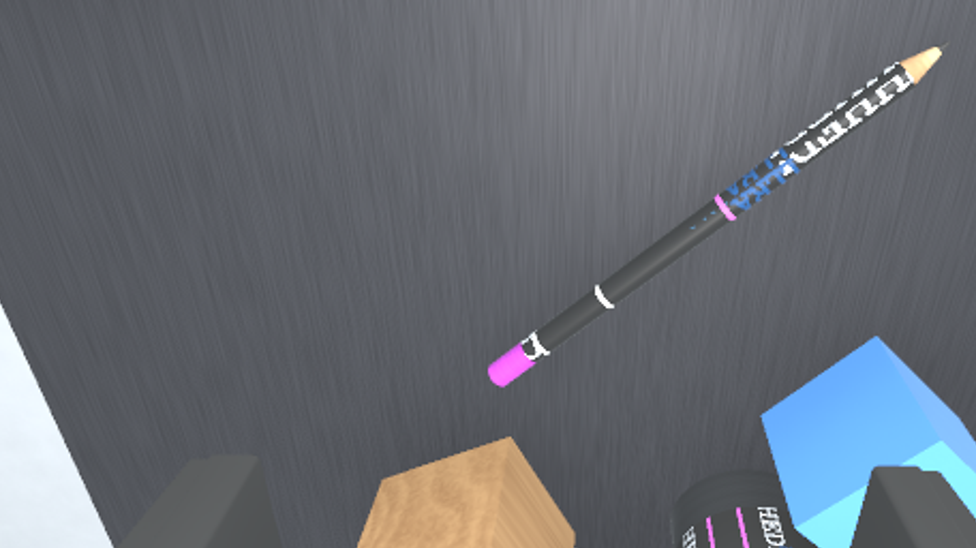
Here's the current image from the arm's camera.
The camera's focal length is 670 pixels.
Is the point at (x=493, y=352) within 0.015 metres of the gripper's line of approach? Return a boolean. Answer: false
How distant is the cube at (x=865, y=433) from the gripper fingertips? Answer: 0.093 metres
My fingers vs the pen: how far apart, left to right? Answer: right 0.036 metres
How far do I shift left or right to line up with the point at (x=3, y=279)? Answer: left 0.158 metres
